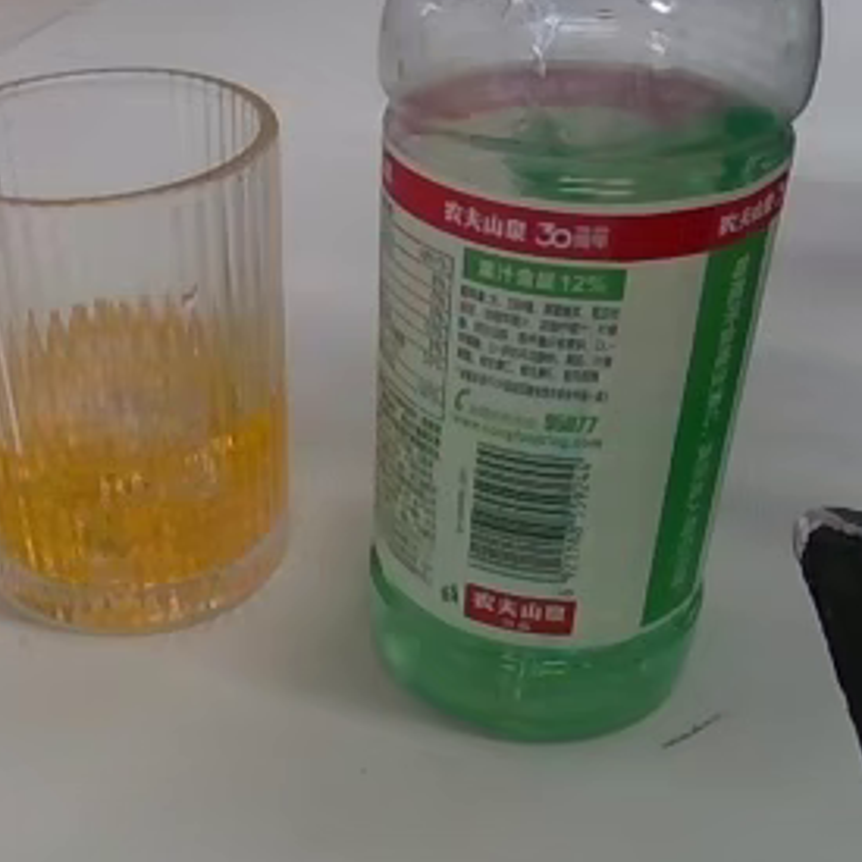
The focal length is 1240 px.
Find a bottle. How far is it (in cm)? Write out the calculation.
Pixel: (600, 32)
Edges: (385, 216), (771, 225)
Size in the image = √((771 − 385)² + (225 − 216)²) = 386 px
Real size ≈ 5.5 cm
Distance from the camera = focal length × real size / size in the image = 1240 × 5.5 / 386 = 17.7 cm
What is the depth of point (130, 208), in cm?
20.1
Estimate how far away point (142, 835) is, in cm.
20.3
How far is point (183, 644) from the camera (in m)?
0.243
